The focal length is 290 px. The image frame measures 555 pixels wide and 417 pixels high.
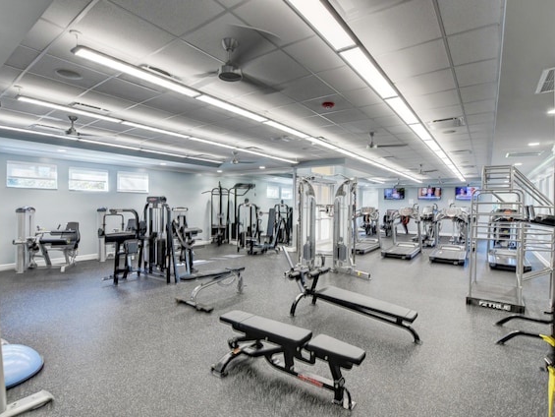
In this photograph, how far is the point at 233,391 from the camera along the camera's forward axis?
230cm

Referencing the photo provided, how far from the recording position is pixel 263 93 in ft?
13.4

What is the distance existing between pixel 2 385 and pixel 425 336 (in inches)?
148

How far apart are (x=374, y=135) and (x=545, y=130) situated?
2.84m

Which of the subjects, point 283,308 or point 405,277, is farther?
point 405,277

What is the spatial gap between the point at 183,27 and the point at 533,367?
4.44 metres

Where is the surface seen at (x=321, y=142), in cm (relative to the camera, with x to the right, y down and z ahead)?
(105, -155, 671)

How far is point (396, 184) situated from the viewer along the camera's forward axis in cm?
1540

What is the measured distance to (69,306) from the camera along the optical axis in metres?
4.38

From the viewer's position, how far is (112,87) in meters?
3.93

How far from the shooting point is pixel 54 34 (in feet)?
9.10

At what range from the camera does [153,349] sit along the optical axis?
119 inches

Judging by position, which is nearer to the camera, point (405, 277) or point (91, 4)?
point (91, 4)

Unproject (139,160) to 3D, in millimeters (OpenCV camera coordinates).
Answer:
(-3945, -1373, 8450)

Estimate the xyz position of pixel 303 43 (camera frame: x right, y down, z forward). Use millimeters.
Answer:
(255, -1617, 2822)

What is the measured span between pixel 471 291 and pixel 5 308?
687 centimetres

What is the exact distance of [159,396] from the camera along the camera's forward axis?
228 cm

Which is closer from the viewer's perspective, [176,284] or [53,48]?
[53,48]

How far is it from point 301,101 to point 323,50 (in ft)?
4.54

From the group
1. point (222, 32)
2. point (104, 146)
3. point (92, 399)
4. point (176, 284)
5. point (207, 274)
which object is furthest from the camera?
point (104, 146)

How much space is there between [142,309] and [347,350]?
3.25 meters

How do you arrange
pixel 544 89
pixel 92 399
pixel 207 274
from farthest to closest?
pixel 207 274 > pixel 544 89 > pixel 92 399

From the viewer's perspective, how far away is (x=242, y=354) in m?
2.75
